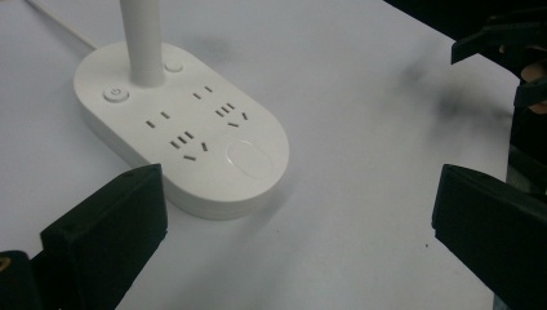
The distance between the camera and the round power button at x=115, y=94 comes out to 19.7 cm.
Relative to the camera, the spot at pixel x=342, y=178 sits at a depth of 25.1 cm.
The distance between the camera and the round white stem at x=143, y=39 comes out to 18.0 cm.
